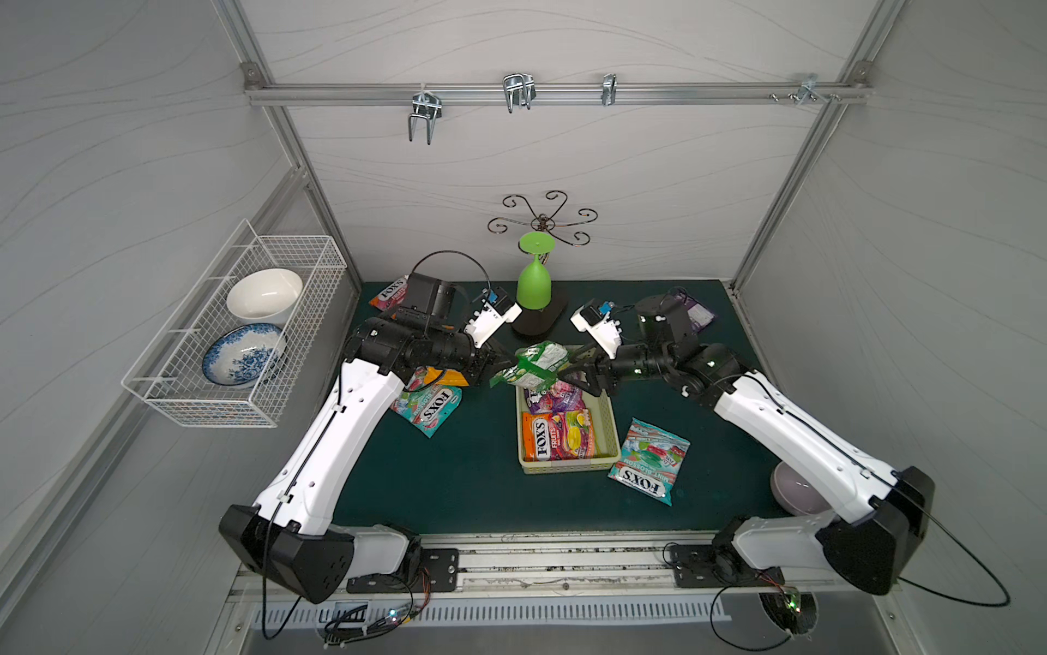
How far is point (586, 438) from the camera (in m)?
0.90
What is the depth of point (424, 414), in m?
0.94
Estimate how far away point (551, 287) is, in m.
0.95
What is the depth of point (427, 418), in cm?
93.4
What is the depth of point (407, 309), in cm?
53.9
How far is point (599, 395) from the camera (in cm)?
65.2
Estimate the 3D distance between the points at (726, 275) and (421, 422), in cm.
103.4
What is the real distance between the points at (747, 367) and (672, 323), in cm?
11.0
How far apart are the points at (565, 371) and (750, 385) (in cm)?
27.4
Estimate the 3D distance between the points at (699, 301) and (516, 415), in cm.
66.9
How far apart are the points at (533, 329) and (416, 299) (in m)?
0.60
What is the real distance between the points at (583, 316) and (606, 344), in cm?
5.6
